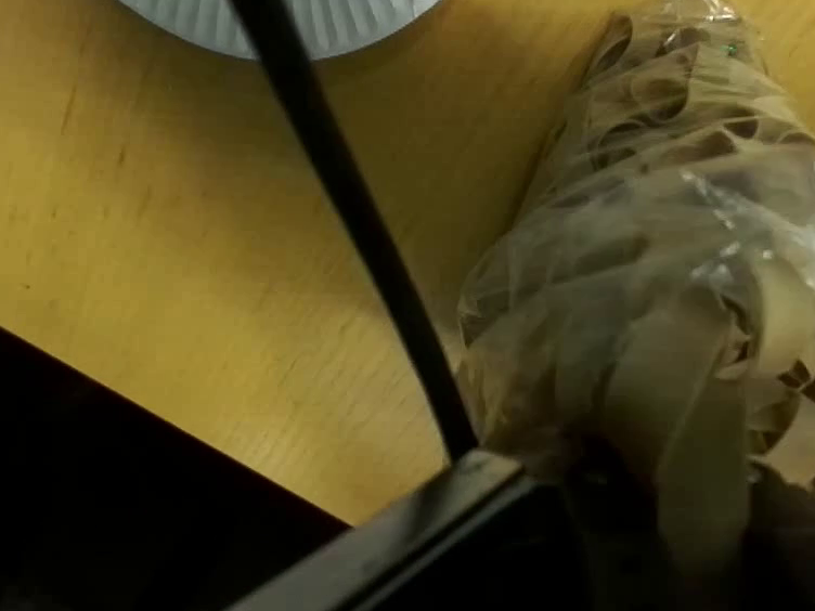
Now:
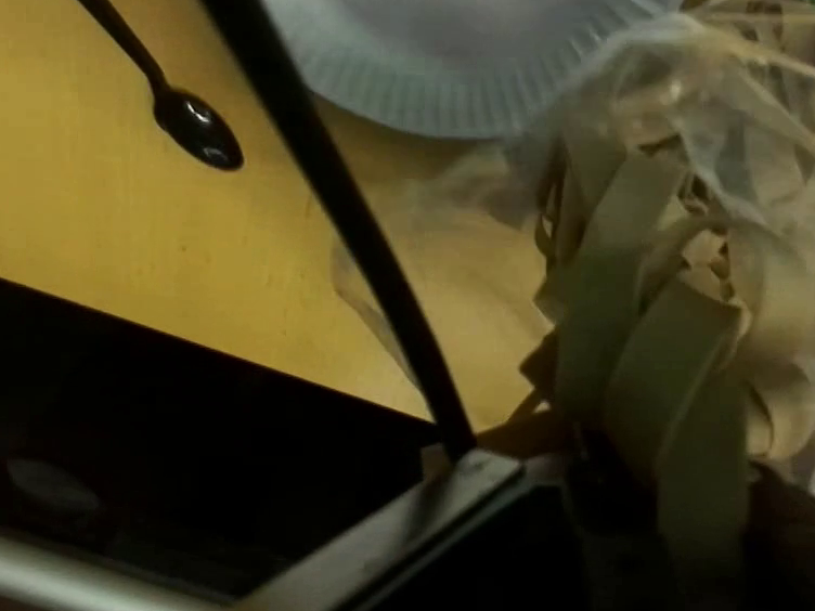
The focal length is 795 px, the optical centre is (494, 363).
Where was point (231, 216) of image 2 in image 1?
out of view
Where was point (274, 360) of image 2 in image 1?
[16, 319]
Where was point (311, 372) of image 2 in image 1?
[59, 342]
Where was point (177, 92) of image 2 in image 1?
out of view
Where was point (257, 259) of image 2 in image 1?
[4, 183]
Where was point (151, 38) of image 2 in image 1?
out of view
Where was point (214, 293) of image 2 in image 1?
out of view
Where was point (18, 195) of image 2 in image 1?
out of view
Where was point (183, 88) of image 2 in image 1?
out of view
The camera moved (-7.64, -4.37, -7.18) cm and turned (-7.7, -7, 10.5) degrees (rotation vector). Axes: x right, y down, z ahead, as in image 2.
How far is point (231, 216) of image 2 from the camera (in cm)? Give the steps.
Match in image 1: out of view, so can't triangulate
Depth by eye ≈ 49.8 cm
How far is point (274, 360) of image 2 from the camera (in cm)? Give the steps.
Match in image 1: (16, 319)
Lens distortion: small
With the camera's turn undone = (16, 319) rotated by (7.7, 7, -10.5) degrees = (126, 292)
Disparity in x = 126 - 274 = -148 px
Pixels from centre = 126 - 494 = -368 px
Depth = (focal length * move right - pixels from centre * move ahead) / disparity = (795 * (-7.64) - (-368) * (-7.18)) / (-148) = (-6073.8 - 2642.24) / (-148) = -8716.04 / (-148) = 58.9 cm
